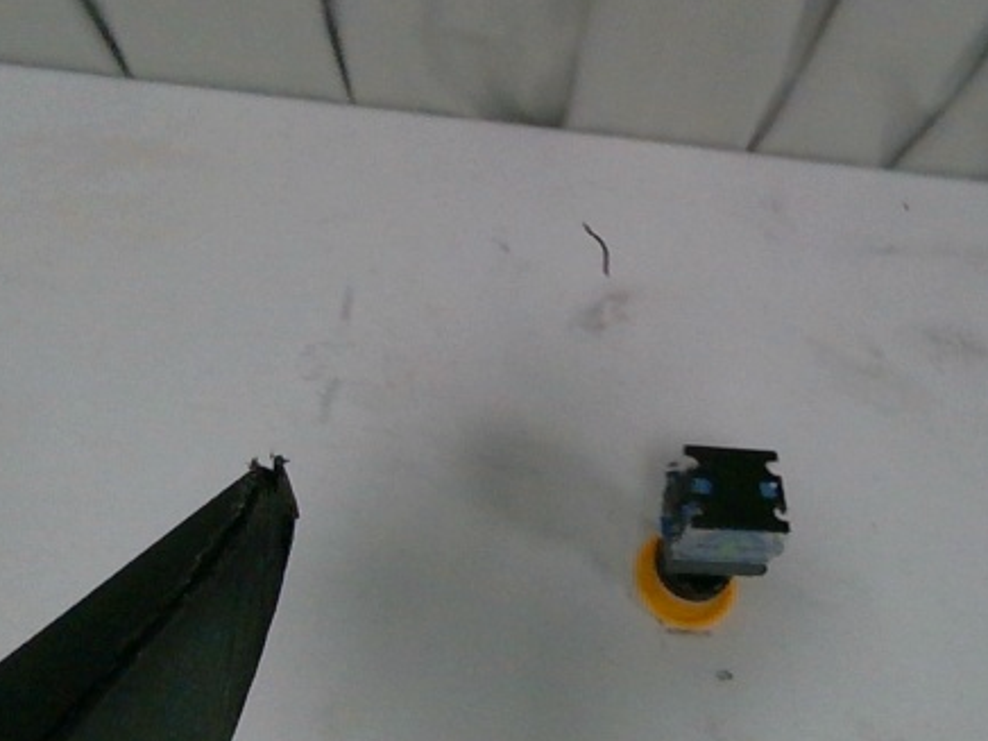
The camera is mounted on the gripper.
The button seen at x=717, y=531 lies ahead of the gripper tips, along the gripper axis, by 13 cm.
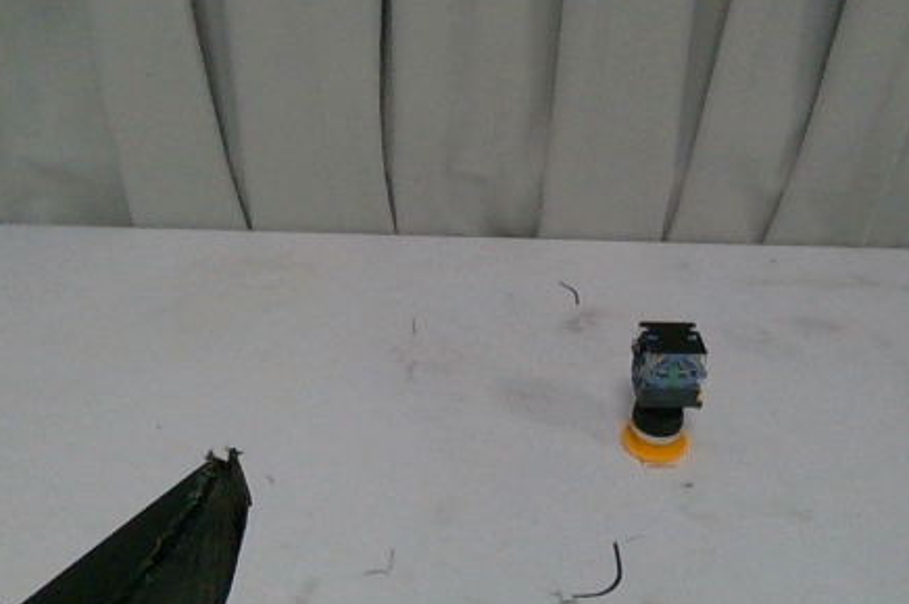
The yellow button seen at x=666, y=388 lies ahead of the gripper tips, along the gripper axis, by 29 cm.
